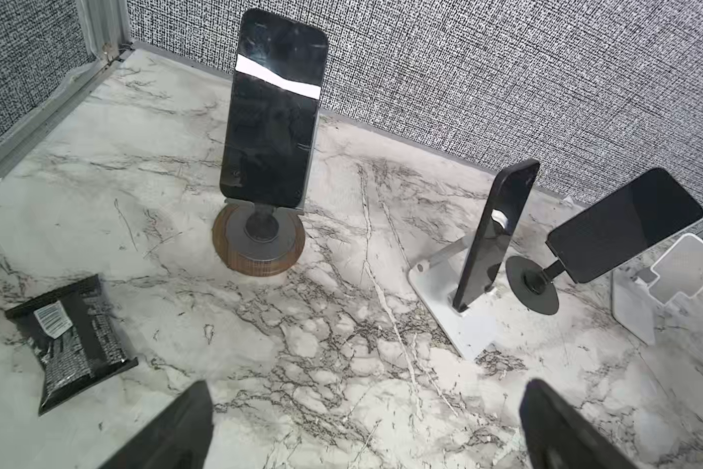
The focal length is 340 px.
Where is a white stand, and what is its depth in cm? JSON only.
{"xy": [691, 263], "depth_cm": 46.6}
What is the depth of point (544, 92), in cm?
55.7
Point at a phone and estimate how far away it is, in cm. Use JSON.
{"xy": [282, 47], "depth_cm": 27.7}
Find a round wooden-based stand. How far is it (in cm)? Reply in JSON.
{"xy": [256, 233], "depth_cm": 34.6}
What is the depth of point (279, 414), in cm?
27.0
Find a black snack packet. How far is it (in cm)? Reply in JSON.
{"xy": [65, 323], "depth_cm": 23.6}
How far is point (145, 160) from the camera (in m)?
0.36
